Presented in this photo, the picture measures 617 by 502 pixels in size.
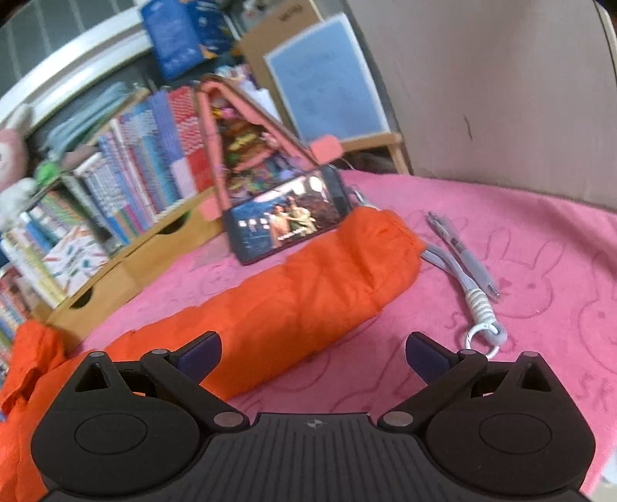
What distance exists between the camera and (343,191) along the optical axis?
0.344 m

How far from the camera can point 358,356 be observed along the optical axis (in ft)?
0.606

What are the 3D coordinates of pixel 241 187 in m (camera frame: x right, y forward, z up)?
(-0.099, 0.374, 0.106)

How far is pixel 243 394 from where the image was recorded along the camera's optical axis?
7.62 inches

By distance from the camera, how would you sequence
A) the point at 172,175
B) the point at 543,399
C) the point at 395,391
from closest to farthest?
1. the point at 543,399
2. the point at 395,391
3. the point at 172,175

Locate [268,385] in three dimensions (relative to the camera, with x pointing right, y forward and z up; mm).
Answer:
(-33, 193, -86)

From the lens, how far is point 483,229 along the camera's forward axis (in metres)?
0.231

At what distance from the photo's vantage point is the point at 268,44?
36.7cm

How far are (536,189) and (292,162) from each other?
296mm

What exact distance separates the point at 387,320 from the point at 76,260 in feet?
1.717

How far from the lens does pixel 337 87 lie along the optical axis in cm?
35.3

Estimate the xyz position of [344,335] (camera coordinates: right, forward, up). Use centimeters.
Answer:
(2.2, 20.4, -5.0)

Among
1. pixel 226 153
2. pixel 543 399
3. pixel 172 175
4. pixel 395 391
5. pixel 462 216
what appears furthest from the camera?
pixel 172 175

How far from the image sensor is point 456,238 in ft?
0.740

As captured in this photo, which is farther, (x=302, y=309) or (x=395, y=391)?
(x=302, y=309)

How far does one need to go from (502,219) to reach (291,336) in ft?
0.711

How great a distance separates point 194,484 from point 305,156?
35.7 cm

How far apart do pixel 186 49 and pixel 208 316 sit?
48.7 centimetres

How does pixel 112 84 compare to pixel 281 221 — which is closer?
pixel 281 221

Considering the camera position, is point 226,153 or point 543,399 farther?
point 226,153

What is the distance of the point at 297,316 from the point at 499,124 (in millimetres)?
284

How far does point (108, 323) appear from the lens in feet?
1.393

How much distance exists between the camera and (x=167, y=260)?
48.0 cm
